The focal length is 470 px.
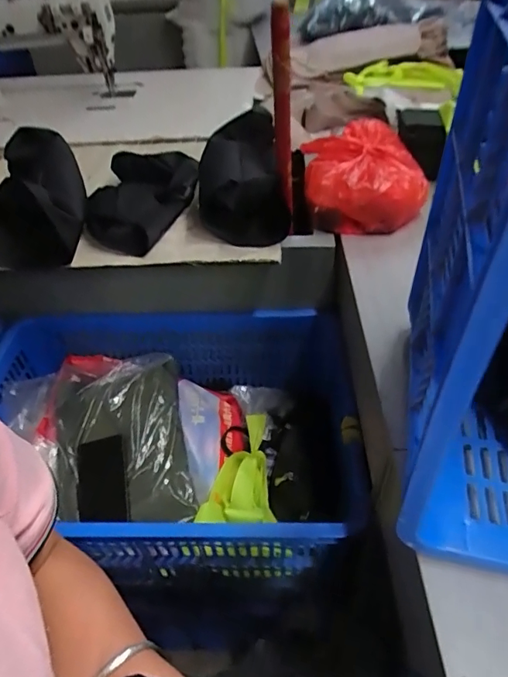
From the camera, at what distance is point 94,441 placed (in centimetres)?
79.9

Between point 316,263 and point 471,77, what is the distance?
381mm

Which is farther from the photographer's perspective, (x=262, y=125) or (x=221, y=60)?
(x=221, y=60)

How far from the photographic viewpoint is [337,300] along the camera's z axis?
808 mm

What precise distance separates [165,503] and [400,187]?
0.618m

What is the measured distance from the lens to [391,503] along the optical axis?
51.6 centimetres

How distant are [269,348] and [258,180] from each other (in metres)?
0.318

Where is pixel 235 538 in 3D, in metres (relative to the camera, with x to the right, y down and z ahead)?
(-0.023, 0.250, 0.591)

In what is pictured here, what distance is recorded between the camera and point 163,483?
756 millimetres

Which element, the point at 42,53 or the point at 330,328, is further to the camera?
the point at 42,53

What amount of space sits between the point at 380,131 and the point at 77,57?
2.803 feet

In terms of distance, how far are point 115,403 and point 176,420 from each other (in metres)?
0.109

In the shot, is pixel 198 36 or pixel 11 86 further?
pixel 198 36

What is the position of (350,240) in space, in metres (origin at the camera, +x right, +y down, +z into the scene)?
(0.154, -0.157, 0.755)

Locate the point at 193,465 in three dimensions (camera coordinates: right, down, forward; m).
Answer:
(-0.104, 0.218, 0.807)

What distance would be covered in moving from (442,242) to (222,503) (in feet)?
1.708

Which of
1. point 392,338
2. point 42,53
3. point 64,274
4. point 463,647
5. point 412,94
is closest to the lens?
point 463,647

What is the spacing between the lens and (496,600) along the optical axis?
391mm

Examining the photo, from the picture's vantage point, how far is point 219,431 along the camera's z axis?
874 millimetres

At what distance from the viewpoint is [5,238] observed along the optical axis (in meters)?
0.715

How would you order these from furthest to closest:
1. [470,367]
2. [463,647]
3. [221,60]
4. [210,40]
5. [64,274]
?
[221,60] → [210,40] → [64,274] → [463,647] → [470,367]

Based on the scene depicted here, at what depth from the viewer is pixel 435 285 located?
0.427 m

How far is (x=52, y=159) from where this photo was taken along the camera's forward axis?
0.757 m
